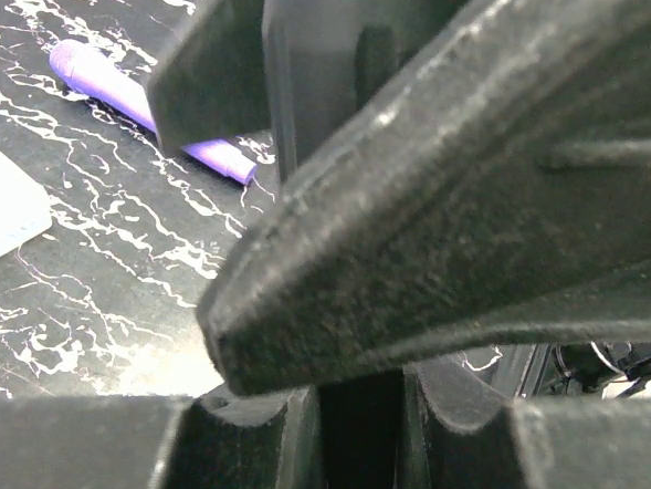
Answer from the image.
How far from the camera would you say point 191,372 is?
=> 402 mm
Which one is closer up, point 167,274 or point 328,92?
=> Point 328,92
Quick one: depth of point 387,391?
=> 95 mm
